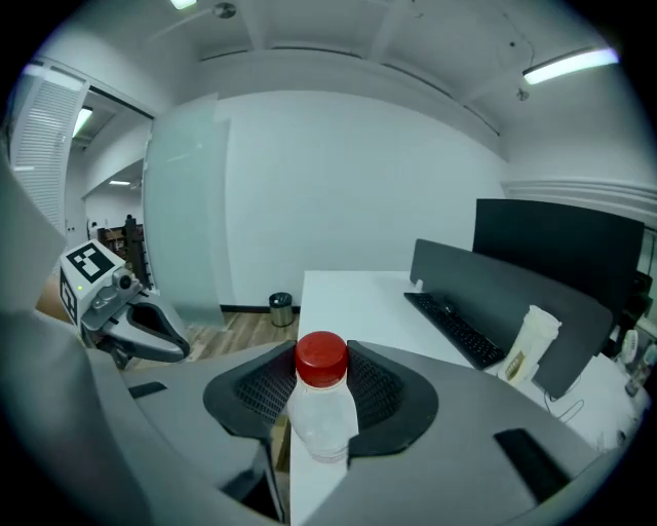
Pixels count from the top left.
how far away is the red cap seen at x=320, y=360 from the camera in this shot
Answer in a sentence.
It's about 0.3 ft away.
Distance from camera to the spot at x=255, y=289 minus distance to the spot at x=284, y=181: what is it? Tell me briefly.
Approximately 0.9 ft.
What's the depth to the spot at x=332, y=225? Answer in a sentence.
It's 4.9 ft away.
How far off is the spot at x=323, y=178 from whoever took this picture? Tell me briefly.
4.5 ft or so.
Where along the depth axis is the spot at x=281, y=259, counting from the camera? Answer in a sentence.
It's about 5.1 ft away.
Need depth of the spot at x=449, y=159 from the camera. Tell me briefly.
4.5 ft.
Distance of the spot at x=239, y=212 from camera < 2.6 ft?
no
Estimate the distance that separates the red cap seen at x=320, y=360 and the spot at x=323, y=178. Tell me briefly.
Roughly 5.1 ft.
